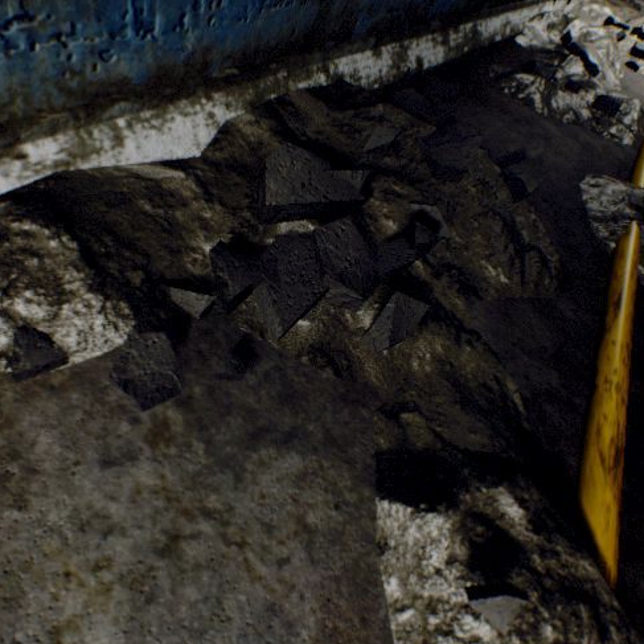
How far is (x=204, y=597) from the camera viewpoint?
0.60 metres

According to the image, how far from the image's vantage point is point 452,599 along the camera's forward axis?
662 mm

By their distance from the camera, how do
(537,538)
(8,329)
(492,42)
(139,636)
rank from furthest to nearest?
(492,42) → (537,538) → (8,329) → (139,636)

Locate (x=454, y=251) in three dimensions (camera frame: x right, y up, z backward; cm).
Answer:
(37, 20, -121)

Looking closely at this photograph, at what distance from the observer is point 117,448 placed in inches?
25.8

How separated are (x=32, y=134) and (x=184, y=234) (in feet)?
1.00

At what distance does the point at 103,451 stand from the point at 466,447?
0.63 metres

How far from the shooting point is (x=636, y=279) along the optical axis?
5.19 feet

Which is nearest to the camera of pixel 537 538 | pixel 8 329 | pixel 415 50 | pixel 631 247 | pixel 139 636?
pixel 139 636

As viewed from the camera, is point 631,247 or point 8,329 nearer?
point 8,329

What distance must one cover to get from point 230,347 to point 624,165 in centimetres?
236

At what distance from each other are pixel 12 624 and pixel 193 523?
235 millimetres

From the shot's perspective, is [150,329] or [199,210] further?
[199,210]

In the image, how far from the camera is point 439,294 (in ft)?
3.62

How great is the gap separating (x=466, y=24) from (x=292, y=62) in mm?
1386

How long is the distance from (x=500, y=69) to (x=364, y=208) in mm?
1772

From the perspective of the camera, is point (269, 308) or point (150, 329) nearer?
point (150, 329)

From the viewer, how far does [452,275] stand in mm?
1167

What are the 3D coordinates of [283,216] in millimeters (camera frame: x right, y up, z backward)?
(-89, 242, -961)

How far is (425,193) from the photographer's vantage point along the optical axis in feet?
4.15

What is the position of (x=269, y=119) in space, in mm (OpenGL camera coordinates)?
(-146, 555, -1148)

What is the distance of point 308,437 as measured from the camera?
78 cm

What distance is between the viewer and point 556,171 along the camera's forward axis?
185 centimetres
